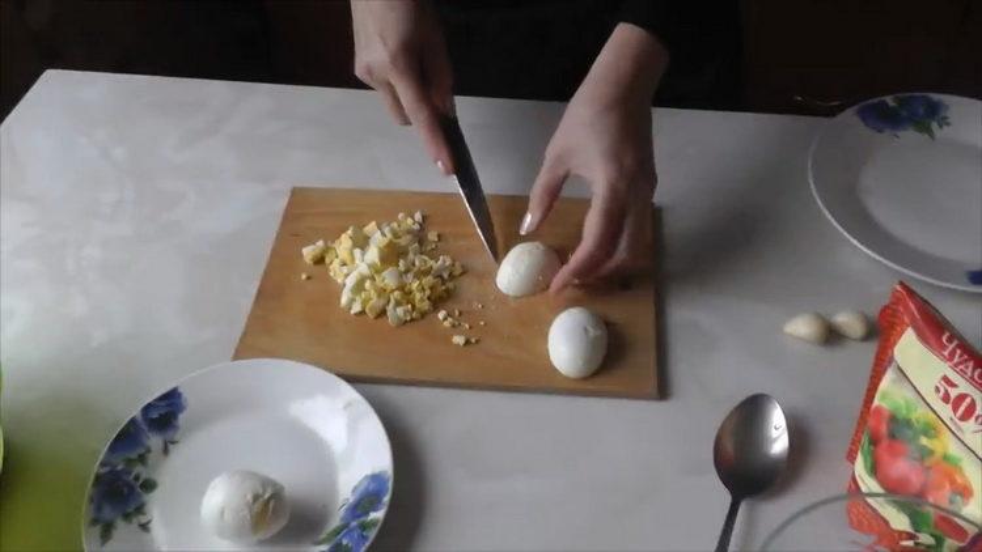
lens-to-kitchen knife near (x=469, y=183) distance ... 104 cm
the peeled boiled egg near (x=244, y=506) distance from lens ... 86 cm
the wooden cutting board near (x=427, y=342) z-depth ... 97 cm
